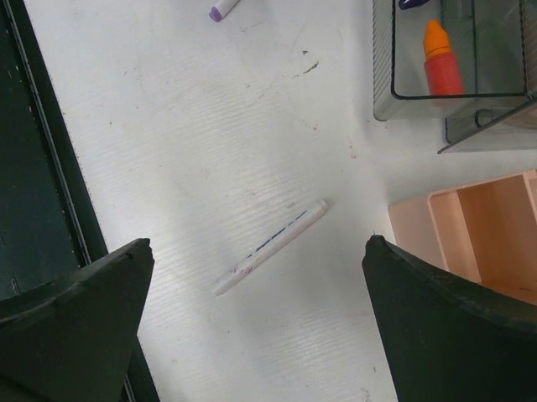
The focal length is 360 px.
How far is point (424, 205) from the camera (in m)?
0.233
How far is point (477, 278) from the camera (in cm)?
30.3
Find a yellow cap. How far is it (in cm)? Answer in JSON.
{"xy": [436, 43], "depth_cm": 25.2}
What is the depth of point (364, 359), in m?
0.305
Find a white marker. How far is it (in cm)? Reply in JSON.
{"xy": [318, 208], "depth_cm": 31.2}
